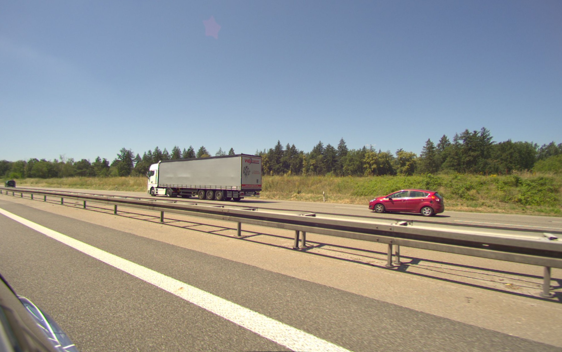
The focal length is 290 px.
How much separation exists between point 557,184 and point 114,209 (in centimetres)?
2838

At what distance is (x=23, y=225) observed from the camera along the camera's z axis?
8.99 metres

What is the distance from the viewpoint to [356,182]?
3053 centimetres

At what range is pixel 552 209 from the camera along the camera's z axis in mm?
19106

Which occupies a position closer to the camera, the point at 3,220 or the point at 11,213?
the point at 3,220

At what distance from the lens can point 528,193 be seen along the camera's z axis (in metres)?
20.9

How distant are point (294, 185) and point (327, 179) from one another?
156 inches

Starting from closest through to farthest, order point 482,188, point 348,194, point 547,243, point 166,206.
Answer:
point 547,243 → point 166,206 → point 482,188 → point 348,194

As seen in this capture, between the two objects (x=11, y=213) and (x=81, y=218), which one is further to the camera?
(x=11, y=213)

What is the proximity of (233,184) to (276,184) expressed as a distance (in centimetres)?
367

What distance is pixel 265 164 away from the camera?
23795 mm

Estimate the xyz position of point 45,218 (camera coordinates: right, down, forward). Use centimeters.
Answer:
(-838, 152, 1057)

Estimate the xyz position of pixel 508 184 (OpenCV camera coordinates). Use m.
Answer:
(17.65, 0.72, 22.25)

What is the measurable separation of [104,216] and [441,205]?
1542 centimetres

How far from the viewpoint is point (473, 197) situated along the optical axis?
46.6ft

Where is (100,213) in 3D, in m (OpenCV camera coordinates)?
(-7.40, 1.57, 12.25)

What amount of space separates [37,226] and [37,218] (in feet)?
6.29

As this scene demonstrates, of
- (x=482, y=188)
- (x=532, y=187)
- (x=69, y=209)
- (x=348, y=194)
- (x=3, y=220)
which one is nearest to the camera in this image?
(x=3, y=220)

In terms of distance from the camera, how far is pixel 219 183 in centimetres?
2565

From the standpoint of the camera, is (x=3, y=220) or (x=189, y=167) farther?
(x=189, y=167)

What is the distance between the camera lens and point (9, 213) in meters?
12.3

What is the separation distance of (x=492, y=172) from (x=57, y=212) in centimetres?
2902

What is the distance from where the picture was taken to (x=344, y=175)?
1306 inches
